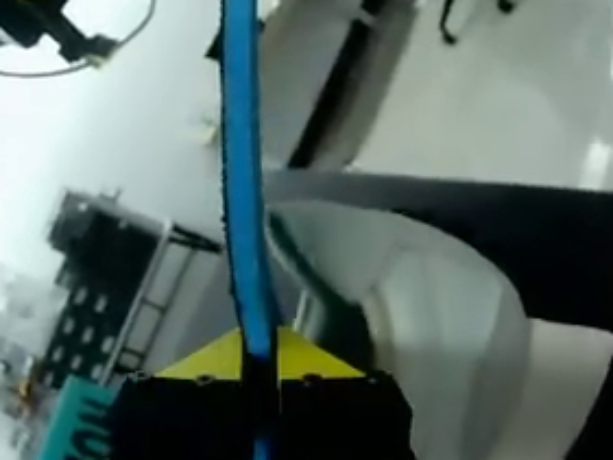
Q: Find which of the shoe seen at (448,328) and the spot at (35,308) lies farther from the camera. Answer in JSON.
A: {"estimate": "spot at (35,308)"}
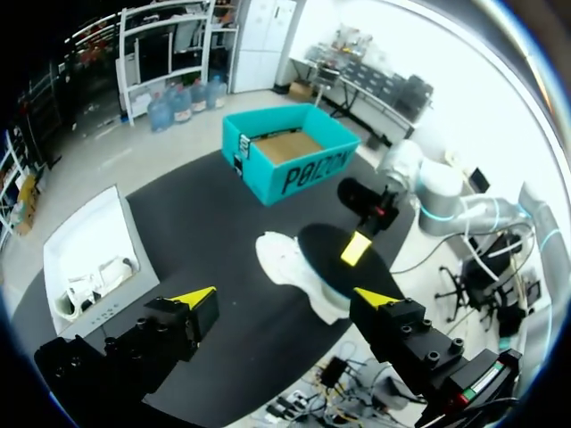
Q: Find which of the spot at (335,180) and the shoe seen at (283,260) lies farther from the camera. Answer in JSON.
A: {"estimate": "spot at (335,180)"}
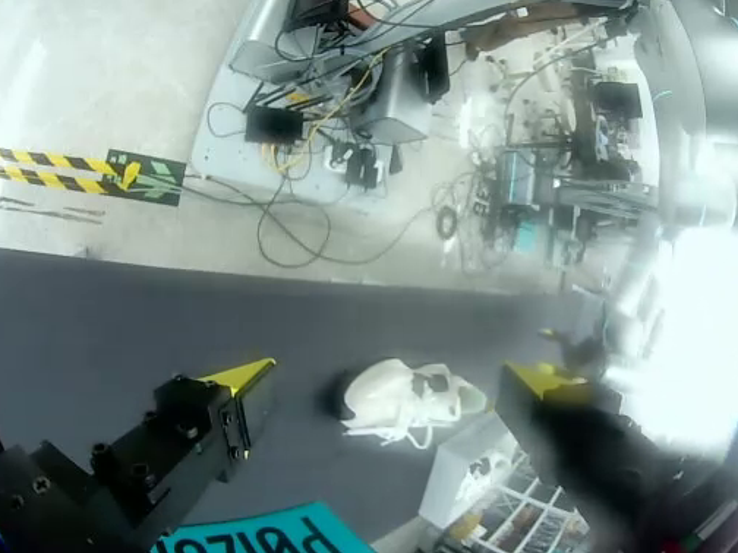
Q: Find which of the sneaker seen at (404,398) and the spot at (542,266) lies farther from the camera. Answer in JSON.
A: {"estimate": "spot at (542,266)"}
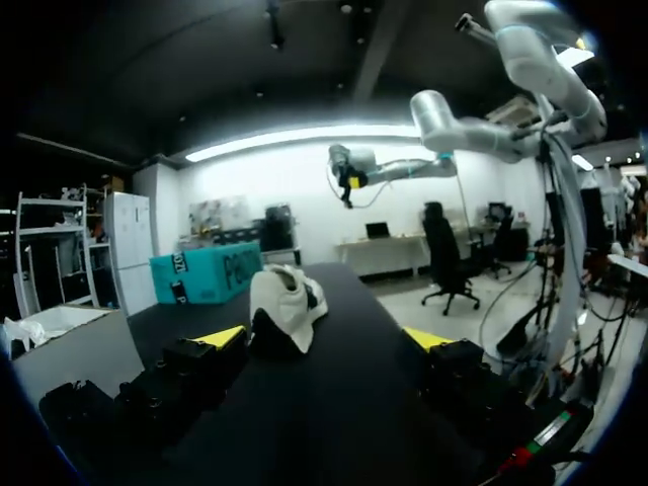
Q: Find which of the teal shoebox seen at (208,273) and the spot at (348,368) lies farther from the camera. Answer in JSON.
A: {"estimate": "teal shoebox seen at (208,273)"}
